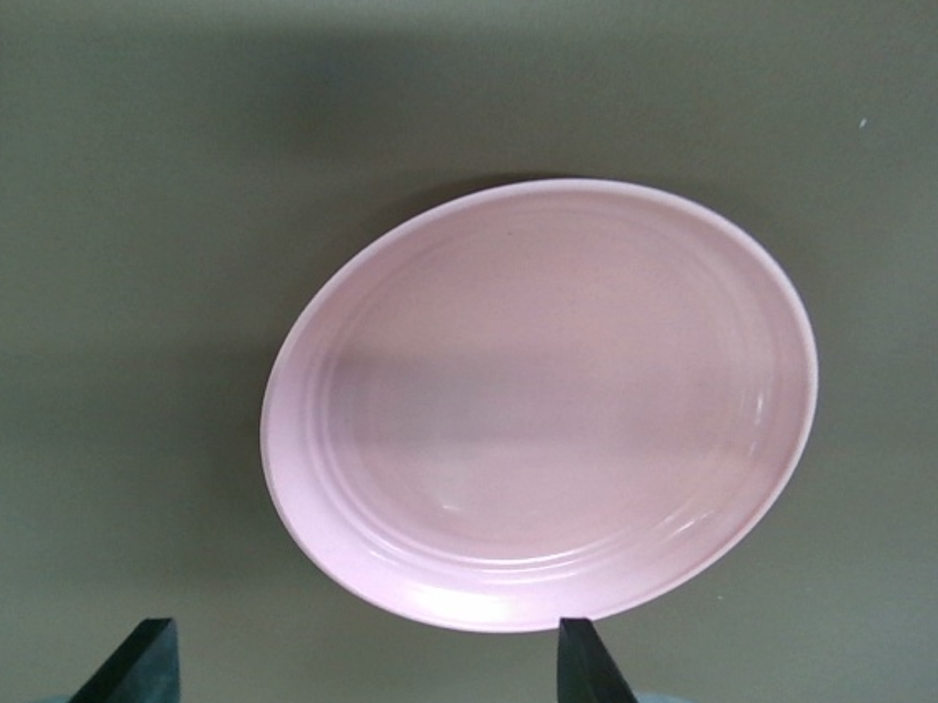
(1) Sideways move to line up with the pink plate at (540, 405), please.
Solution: right by 0.061 m
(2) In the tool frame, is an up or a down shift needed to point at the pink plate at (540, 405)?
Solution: up
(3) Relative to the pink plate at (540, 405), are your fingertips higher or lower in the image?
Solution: lower
